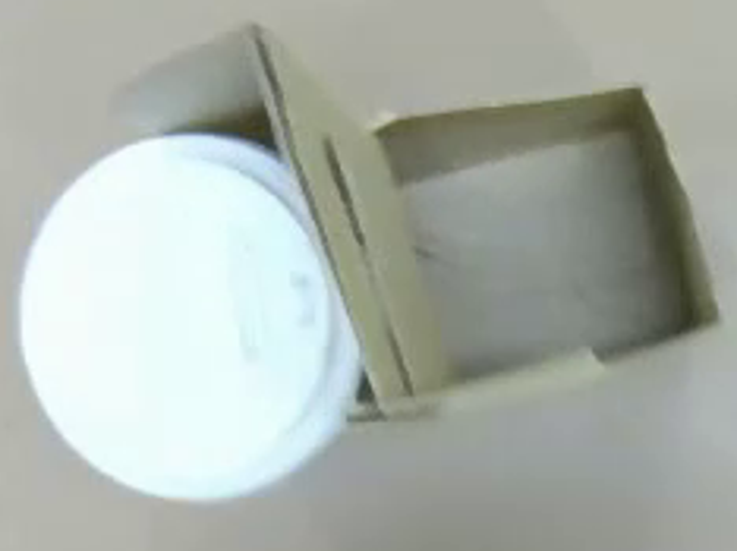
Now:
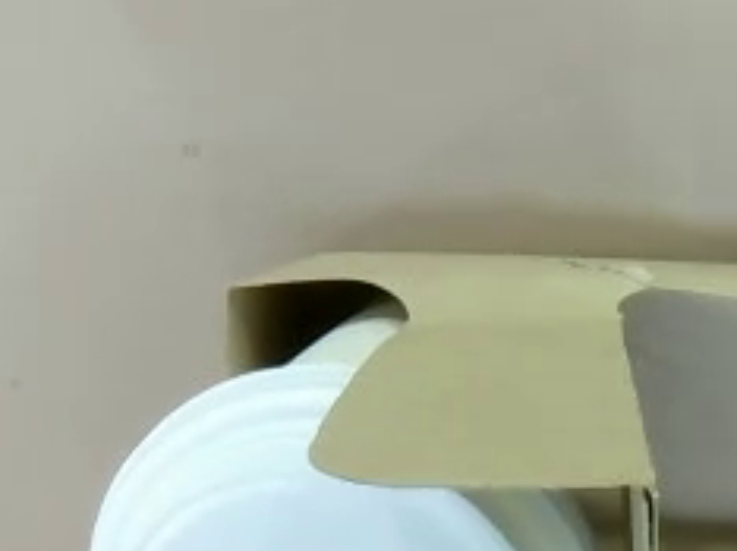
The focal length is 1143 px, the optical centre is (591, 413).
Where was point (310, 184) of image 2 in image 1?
hidden
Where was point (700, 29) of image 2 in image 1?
[417, 6]
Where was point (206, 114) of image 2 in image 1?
hidden
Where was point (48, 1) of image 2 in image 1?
out of view
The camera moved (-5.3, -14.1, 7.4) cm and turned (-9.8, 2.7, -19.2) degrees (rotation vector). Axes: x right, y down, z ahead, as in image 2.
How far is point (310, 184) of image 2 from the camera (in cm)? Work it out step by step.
Same point in image 1: hidden, so can't triangulate
Depth: about 34.4 cm
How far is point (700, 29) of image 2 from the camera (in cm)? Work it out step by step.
Same point in image 1: (417, 6)
Lens distortion: too large to triangulate
Depth: about 33.7 cm
